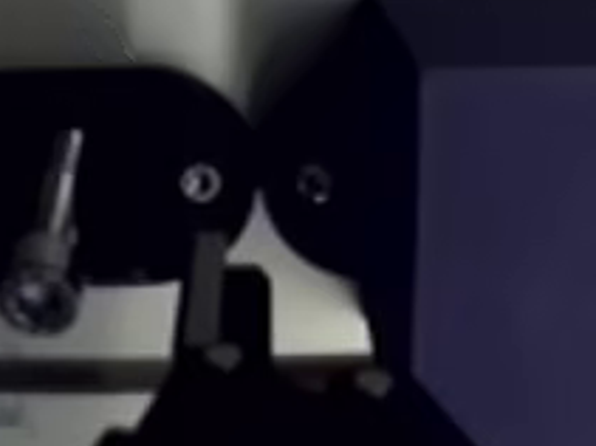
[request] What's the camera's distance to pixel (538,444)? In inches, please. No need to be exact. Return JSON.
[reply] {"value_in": 7}
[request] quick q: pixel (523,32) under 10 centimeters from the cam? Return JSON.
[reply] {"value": false}
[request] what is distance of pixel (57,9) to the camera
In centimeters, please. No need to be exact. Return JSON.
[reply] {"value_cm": 22}
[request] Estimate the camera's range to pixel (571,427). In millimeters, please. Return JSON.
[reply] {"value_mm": 174}
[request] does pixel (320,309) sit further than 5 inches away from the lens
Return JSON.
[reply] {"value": true}
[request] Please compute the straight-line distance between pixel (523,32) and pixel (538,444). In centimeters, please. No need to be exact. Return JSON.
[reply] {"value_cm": 7}
